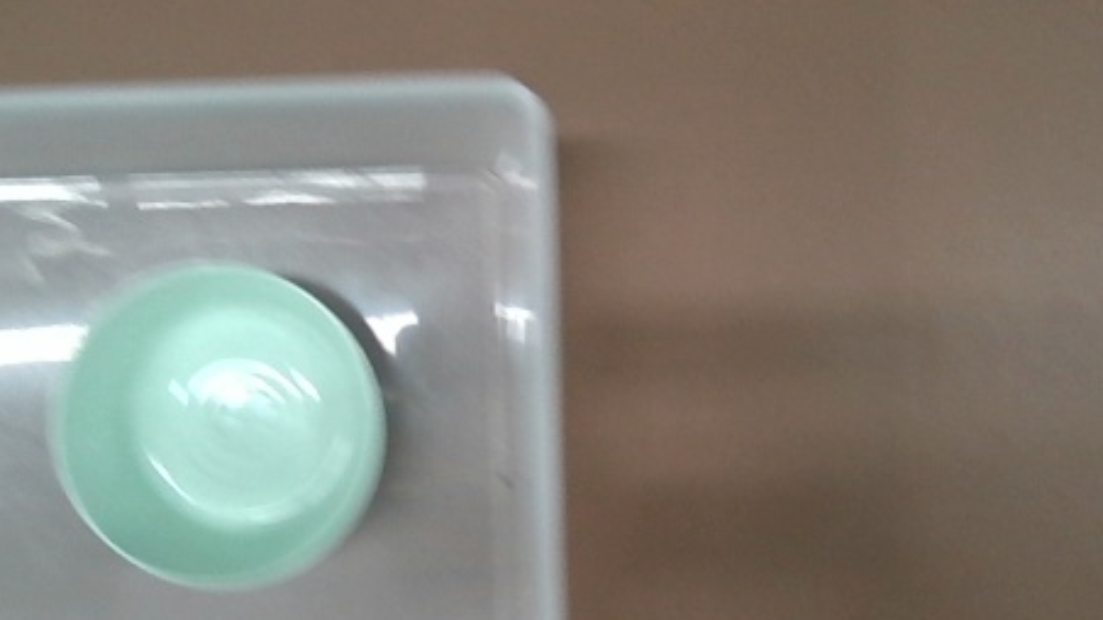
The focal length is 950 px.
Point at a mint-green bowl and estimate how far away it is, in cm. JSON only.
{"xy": [220, 423], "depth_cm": 39.1}
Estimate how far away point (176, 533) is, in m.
0.386
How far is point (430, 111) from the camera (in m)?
0.311
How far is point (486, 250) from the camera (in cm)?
39.2
